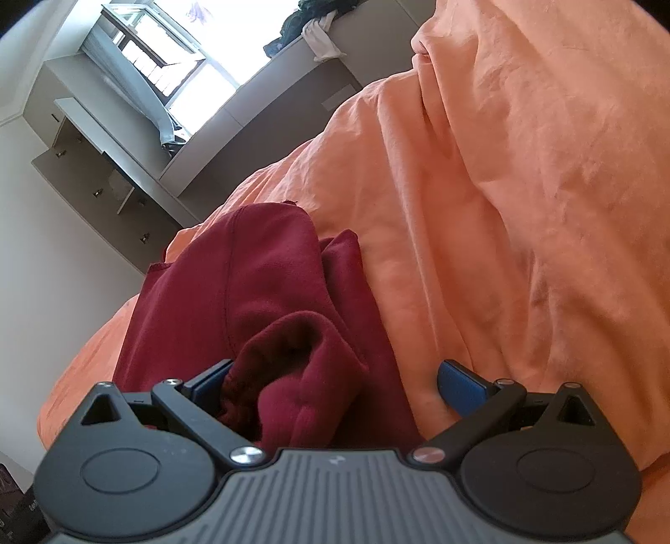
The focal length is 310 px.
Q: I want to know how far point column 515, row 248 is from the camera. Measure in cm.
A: roughly 14 cm
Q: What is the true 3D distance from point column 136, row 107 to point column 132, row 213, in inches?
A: roughly 36 in
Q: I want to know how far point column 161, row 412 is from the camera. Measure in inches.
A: roughly 3 in
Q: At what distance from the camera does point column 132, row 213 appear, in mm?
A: roughly 2103 mm
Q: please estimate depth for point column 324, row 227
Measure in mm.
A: roughly 269 mm
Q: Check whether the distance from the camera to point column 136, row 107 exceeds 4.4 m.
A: no
